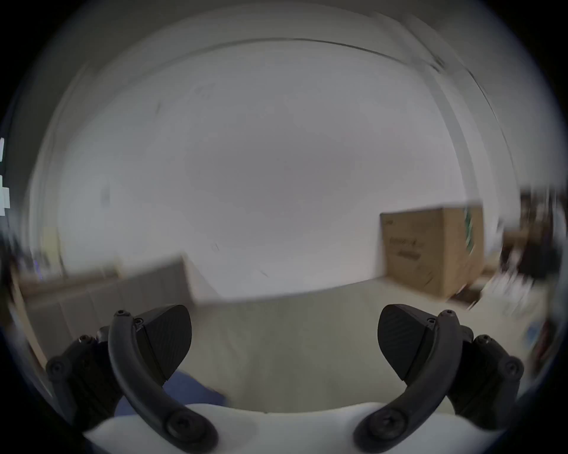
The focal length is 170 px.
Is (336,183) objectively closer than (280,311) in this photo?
No

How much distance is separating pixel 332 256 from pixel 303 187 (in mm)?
532

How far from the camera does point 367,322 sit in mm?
598

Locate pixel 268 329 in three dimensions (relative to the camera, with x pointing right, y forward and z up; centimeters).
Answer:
(-7.5, 70.1, -48.0)

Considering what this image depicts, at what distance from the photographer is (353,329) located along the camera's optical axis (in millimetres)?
577

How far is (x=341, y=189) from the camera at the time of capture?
1153 mm

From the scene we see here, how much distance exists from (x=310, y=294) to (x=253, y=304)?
38.3 centimetres

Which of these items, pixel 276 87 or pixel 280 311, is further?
pixel 276 87

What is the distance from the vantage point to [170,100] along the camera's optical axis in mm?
1106

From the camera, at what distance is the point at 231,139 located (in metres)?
1.141

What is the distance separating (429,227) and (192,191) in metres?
1.562

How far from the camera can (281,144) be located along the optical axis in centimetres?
114.6

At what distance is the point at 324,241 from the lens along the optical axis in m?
1.154

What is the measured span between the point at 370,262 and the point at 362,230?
257mm

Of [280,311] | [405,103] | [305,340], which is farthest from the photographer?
[405,103]

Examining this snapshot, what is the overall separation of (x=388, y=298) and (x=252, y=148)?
131.9cm

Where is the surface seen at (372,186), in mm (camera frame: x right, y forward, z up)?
(677, 1153, 314)

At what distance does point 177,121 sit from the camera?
111.6cm

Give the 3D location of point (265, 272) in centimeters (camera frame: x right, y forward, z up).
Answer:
(-13.2, 115.0, -31.6)

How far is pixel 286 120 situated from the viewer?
3.754 ft

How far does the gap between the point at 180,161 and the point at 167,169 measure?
0.447 ft

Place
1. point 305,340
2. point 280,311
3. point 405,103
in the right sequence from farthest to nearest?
point 405,103 > point 280,311 > point 305,340

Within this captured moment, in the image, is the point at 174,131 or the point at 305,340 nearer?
the point at 305,340
